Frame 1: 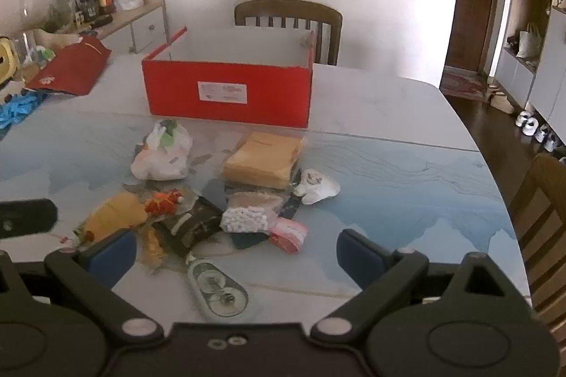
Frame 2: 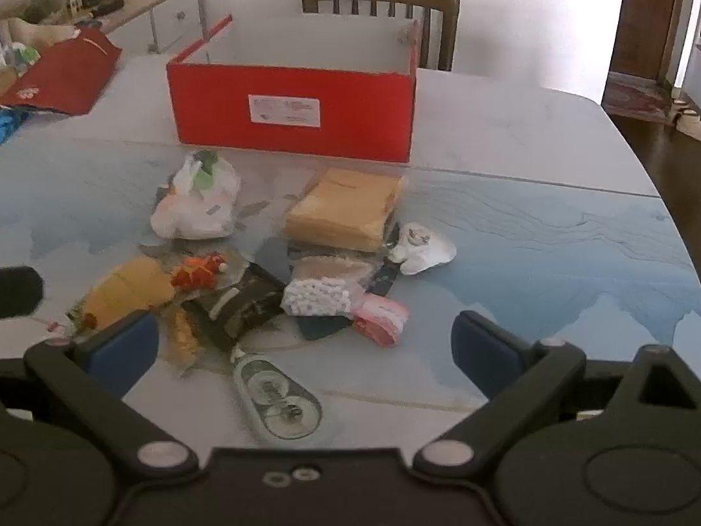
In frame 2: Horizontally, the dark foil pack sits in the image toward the left.
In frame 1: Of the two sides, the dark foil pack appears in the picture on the left.
